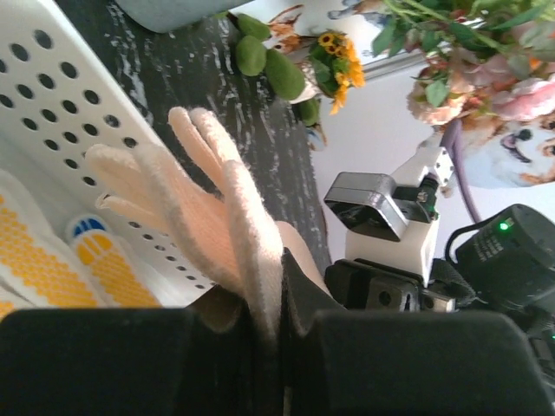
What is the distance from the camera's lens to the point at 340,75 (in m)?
0.65

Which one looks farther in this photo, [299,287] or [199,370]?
[299,287]

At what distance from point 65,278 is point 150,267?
0.10m

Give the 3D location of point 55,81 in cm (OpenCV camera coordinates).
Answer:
(-10.5, -6.3, 16.4)

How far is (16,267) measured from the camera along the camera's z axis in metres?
0.17

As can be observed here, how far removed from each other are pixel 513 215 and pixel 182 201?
0.678ft

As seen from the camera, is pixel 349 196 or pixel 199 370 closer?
pixel 199 370

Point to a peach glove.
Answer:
[204,208]

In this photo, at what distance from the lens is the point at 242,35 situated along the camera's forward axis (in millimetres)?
554

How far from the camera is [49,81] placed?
0.542ft

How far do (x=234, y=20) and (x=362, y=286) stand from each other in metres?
0.51

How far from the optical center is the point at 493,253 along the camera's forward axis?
21.6 cm

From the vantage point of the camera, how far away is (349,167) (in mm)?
877

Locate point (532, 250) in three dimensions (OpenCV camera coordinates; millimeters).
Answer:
(154, 23, 198)

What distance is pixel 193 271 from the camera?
0.28 m

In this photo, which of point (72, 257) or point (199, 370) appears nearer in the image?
point (199, 370)

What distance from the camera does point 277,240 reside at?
10.7 cm

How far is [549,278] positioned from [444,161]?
9.5 cm
